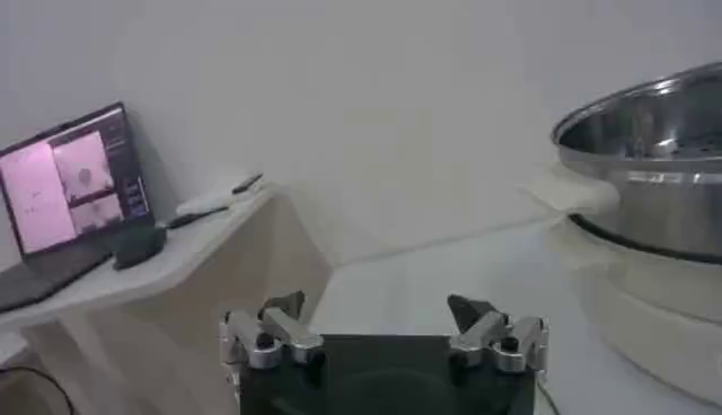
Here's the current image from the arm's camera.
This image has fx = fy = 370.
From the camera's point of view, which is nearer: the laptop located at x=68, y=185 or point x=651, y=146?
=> point x=651, y=146
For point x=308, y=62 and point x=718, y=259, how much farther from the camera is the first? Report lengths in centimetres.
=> 39.0 cm
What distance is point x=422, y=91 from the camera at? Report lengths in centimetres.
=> 63.8 cm
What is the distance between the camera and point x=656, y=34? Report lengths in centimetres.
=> 55.4 cm
